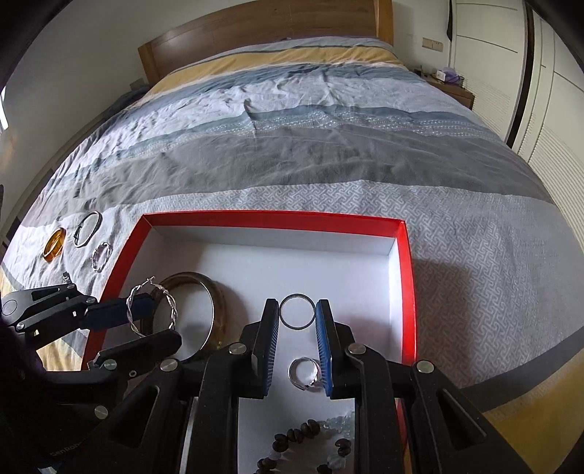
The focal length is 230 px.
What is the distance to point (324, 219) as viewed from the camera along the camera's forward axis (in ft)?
0.444

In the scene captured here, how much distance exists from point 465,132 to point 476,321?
0.347 m

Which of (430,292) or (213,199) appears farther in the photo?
(213,199)

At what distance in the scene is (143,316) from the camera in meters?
0.125

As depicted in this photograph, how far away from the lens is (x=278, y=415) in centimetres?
10.4

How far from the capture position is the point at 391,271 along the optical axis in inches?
5.46

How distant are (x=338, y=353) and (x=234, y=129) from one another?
362 millimetres

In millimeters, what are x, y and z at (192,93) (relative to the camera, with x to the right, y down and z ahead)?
(-398, -590, 639)

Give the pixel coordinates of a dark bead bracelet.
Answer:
(295, 435)

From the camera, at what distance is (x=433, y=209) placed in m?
0.170

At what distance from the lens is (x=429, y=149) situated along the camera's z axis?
9.33 inches

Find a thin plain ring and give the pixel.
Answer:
[296, 311]

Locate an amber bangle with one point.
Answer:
(54, 244)

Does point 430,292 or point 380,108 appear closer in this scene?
point 430,292

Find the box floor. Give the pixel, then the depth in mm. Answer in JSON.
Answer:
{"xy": [328, 276], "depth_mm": 150}

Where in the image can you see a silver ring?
(302,371)

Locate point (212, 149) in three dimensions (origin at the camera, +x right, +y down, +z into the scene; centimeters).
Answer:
(-12.3, -14.4, 28.8)

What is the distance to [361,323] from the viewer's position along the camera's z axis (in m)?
0.130

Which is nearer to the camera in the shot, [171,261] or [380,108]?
[171,261]

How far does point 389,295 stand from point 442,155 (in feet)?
0.715

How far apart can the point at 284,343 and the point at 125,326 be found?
0.128m

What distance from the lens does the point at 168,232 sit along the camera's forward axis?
173mm

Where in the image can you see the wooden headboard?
[255, 28]
